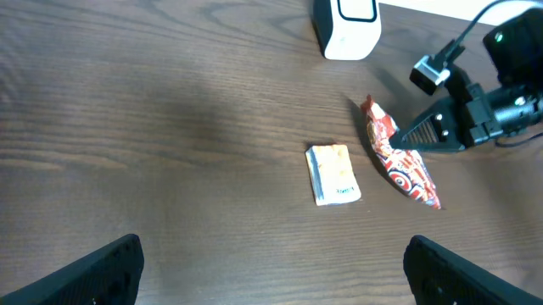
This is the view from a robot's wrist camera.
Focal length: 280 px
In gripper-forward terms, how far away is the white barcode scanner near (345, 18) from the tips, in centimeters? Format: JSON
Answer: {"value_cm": 38.3}
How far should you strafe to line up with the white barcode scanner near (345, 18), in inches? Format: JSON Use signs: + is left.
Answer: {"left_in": -4.2}
